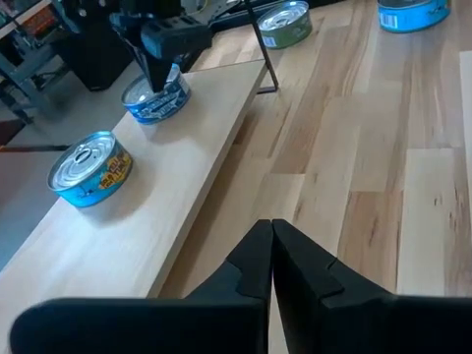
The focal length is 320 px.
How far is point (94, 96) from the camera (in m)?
3.12
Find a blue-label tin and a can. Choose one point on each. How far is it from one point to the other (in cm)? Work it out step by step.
Blue-label tin: pixel (151, 107), depth: about 38.8 cm
Can: pixel (90, 168), depth: about 32.1 cm
Difference in the image plane: about 8.8 cm
Depth difference = 38.8 - 32.1 = 6.7 cm
Distance = sqrt(difference in the image plane^2 + depth difference^2) = sqrt(8.8^2 + 6.7^2) = 11.1 cm
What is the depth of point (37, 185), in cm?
234.8
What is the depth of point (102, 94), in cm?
306.3
